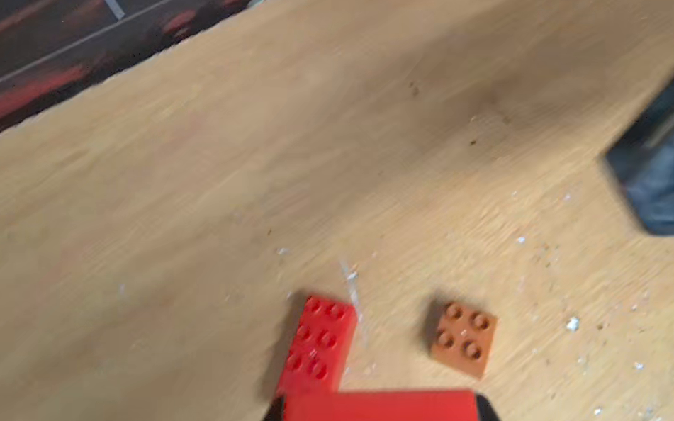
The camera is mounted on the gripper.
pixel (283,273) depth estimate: 34 centimetres.
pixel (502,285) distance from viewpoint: 31 centimetres.
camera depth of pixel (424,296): 31 centimetres.
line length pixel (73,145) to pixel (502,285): 36 centimetres.
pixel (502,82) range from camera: 37 centimetres.
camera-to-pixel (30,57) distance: 41 centimetres.
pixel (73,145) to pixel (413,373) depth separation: 12 centimetres.
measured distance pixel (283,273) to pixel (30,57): 28 centimetres.
